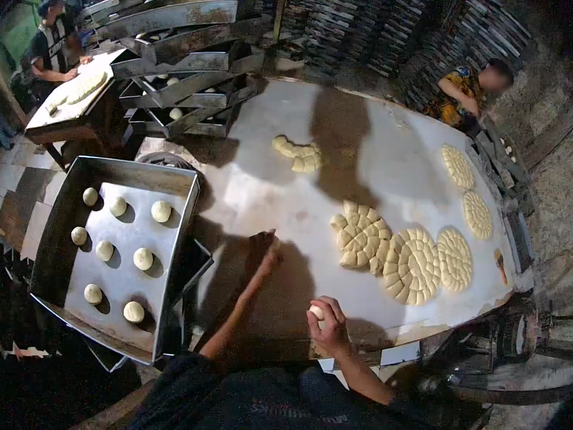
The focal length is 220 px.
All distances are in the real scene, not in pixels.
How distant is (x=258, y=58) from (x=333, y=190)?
9.971ft

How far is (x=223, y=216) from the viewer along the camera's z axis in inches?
24.67

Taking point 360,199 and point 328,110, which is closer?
point 360,199

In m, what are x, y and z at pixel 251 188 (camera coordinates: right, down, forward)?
(-0.109, -0.082, 0.685)

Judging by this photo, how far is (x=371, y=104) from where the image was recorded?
1030 millimetres

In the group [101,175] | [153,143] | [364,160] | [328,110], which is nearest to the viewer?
[101,175]

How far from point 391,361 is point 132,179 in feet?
6.524

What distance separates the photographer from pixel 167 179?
473 millimetres

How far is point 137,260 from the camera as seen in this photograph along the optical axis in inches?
14.70

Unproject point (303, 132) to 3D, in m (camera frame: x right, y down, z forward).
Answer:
(0.069, -0.319, 0.821)

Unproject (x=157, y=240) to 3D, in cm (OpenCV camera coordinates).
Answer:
(-29.0, 5.8, 43.8)

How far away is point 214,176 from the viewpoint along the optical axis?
68.0 centimetres

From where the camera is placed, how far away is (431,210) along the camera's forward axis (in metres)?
0.818

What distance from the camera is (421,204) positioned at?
2.696 ft

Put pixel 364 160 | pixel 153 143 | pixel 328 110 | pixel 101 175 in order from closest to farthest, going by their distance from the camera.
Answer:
pixel 101 175, pixel 153 143, pixel 364 160, pixel 328 110

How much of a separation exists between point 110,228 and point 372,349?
81.1cm

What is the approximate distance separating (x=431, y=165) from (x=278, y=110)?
0.789 metres

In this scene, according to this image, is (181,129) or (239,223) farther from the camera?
(181,129)

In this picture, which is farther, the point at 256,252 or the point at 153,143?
the point at 153,143

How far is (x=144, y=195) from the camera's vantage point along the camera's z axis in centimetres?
47.8

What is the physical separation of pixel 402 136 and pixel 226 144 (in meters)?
0.856

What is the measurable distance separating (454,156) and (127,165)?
4.985 ft

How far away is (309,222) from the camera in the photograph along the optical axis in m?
0.673
